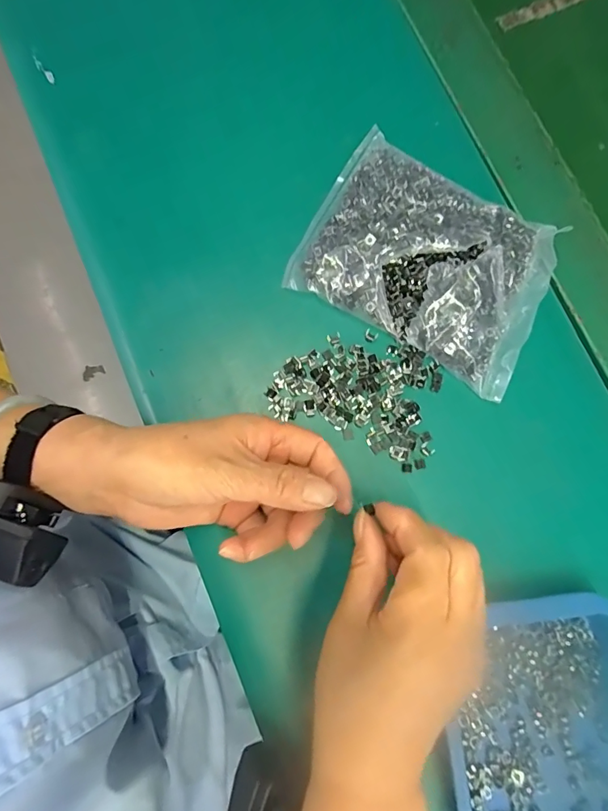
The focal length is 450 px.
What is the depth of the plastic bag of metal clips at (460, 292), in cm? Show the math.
Endpoints: (321, 205), (533, 324)
True span ≈ 16.7 cm
Span in the image = √((533 − 321)² + (324 − 205)²) = 243 px
Distance from the camera = focal length × true span / span in the image = 450 × 16.7 / 243 = 30.9 cm
